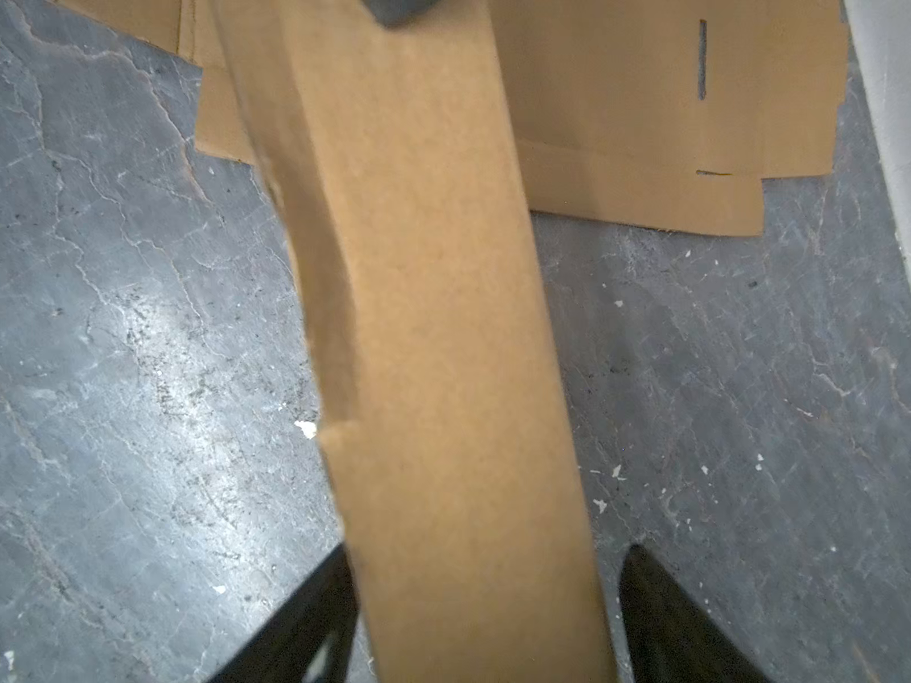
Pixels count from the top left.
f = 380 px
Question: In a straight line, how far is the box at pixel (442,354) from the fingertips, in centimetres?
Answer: 5.2 cm

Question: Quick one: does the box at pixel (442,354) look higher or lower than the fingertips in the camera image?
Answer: higher

